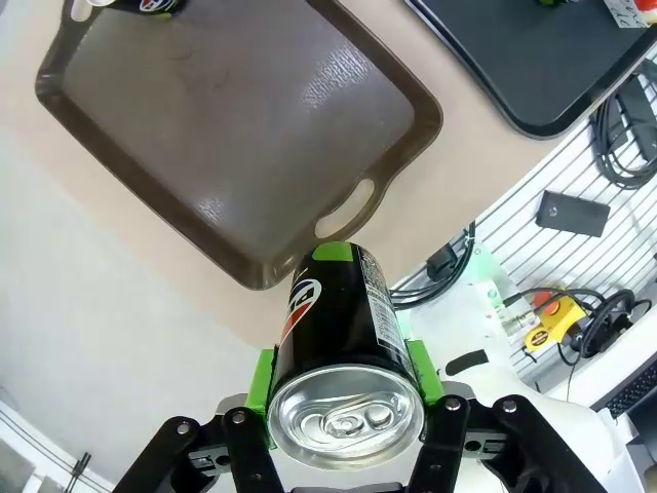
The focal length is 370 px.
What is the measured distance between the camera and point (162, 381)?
5.749ft

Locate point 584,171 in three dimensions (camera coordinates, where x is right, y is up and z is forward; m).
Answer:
(0.428, 0.134, 0.507)

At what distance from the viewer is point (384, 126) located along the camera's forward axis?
35.5 centimetres

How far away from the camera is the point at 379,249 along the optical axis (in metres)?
0.42

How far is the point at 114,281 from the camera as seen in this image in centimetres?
147.4

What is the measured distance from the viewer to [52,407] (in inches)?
81.78

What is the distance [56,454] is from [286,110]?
3644mm

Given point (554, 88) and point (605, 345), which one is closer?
point (554, 88)

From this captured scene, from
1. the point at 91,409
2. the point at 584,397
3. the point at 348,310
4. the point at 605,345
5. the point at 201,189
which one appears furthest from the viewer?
the point at 91,409

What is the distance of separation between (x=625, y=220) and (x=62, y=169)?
91.9 cm

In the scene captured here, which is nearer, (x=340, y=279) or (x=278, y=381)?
(x=278, y=381)

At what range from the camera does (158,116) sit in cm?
35.2

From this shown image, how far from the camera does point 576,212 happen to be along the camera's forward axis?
0.53 metres

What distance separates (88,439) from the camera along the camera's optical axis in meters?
2.23

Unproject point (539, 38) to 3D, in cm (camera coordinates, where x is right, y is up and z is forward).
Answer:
(22.1, 22.2, 29.9)

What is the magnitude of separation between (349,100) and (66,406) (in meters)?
2.84

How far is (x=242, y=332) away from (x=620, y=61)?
598 millimetres

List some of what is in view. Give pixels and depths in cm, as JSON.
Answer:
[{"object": "black can", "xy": [341, 350], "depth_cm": 10.9}]
